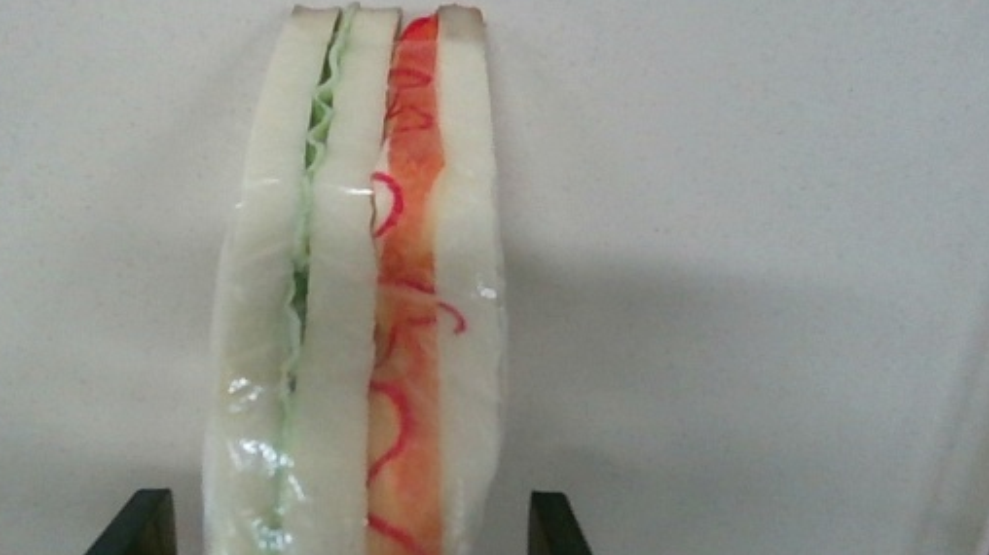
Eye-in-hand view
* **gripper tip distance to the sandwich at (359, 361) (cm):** 5.4
